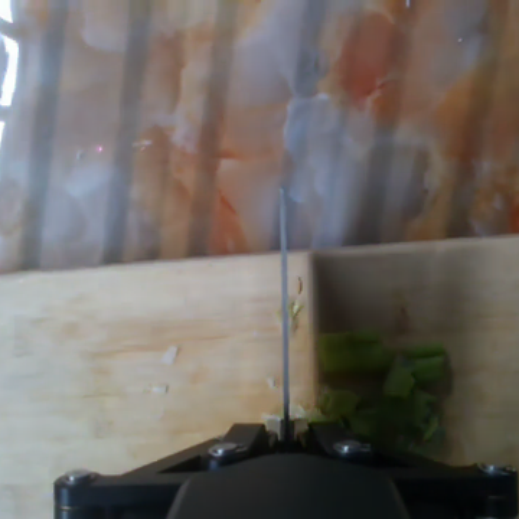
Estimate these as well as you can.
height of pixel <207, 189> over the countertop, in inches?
around 0.0 inches
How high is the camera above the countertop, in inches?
around 11.9 inches
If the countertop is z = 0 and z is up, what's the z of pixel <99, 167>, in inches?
around 0.0 inches
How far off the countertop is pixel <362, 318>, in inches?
around 0.7 inches
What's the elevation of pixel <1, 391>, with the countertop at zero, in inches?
around 0.6 inches
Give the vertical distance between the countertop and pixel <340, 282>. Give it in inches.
around 0.7 inches
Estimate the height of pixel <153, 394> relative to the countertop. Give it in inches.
around 0.7 inches
